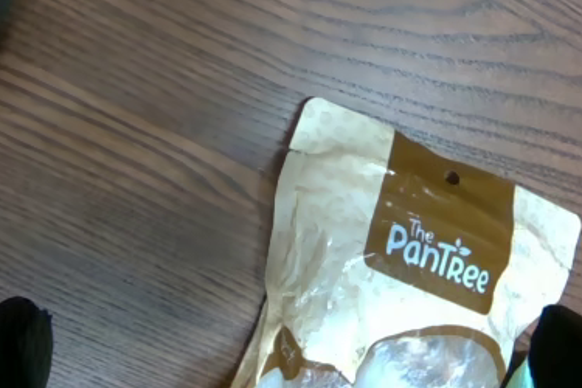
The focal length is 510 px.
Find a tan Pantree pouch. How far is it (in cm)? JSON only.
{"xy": [422, 250], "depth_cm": 21.4}
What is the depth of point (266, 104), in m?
0.23
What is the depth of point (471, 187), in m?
0.24
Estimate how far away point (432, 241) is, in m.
0.22
